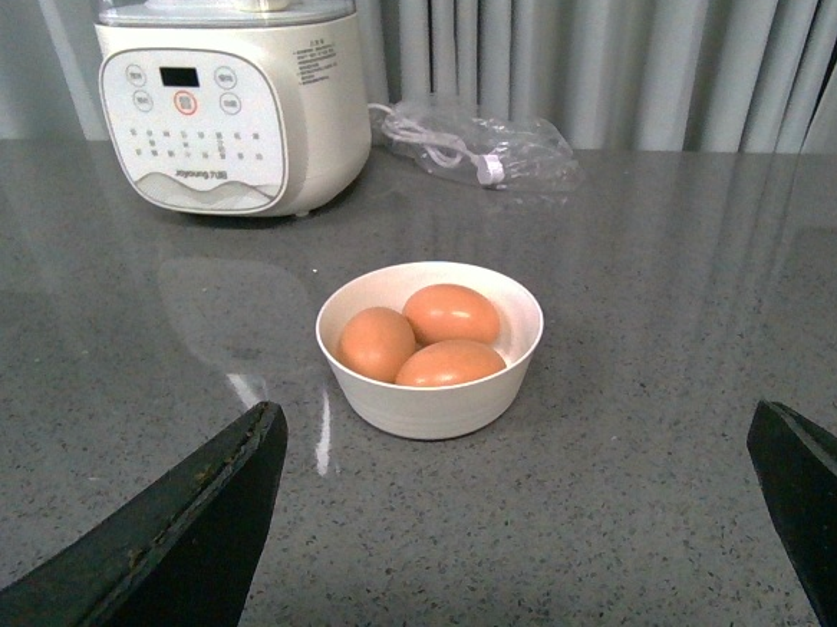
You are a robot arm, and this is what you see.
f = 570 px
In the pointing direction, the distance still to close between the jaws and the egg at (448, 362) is 5.7 inches.
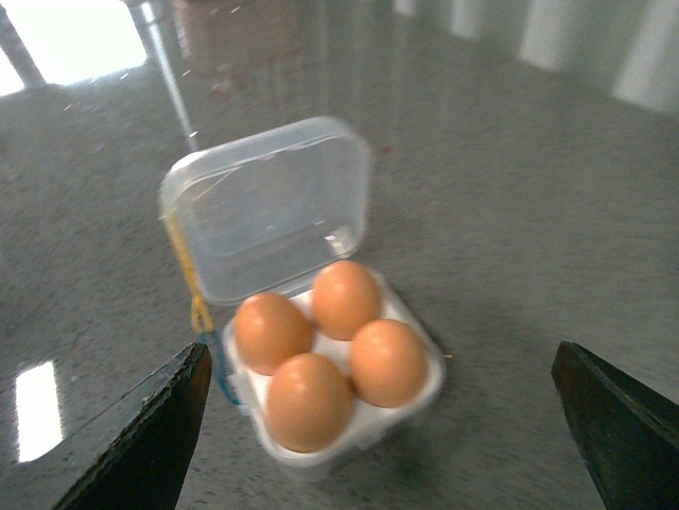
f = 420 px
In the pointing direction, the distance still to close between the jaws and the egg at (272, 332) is 3.7 inches.
